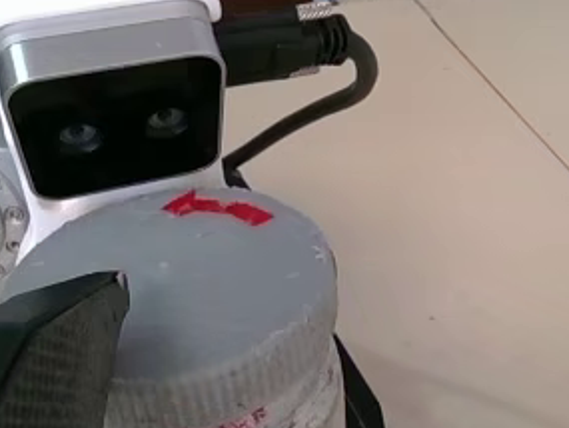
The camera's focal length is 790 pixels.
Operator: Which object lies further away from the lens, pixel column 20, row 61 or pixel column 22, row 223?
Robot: pixel column 22, row 223
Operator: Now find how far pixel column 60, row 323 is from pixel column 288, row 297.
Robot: 0.039 metres
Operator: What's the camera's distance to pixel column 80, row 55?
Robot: 0.143 metres
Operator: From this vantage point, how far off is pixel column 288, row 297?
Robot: 0.112 metres
